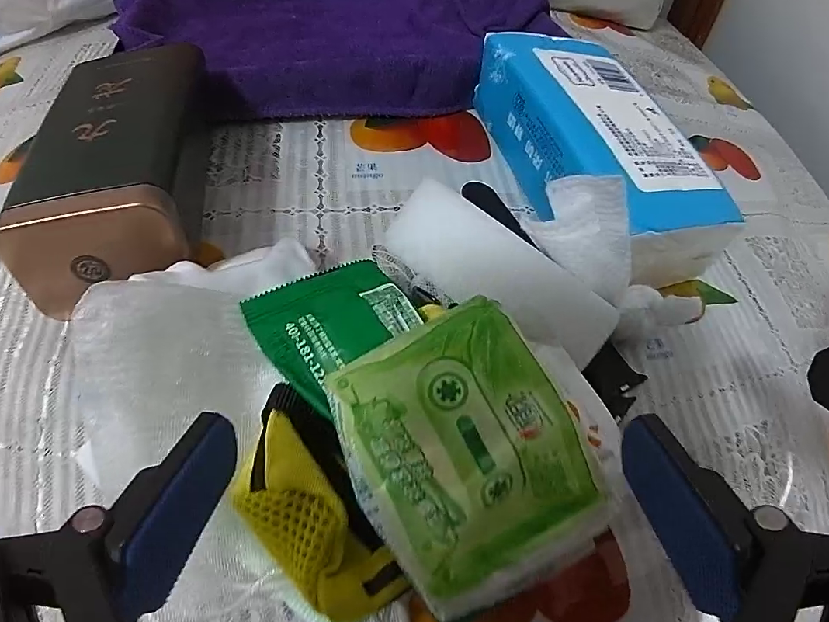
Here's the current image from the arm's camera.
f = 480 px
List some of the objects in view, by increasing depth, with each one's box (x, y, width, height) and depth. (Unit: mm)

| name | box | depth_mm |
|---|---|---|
| green tissue pack | [324, 297, 285, 325] | 108 |
| white foam roll | [384, 179, 235, 189] | 152 |
| green sachet packet | [241, 260, 180, 158] | 154 |
| blue tissue box | [474, 33, 269, 254] | 212 |

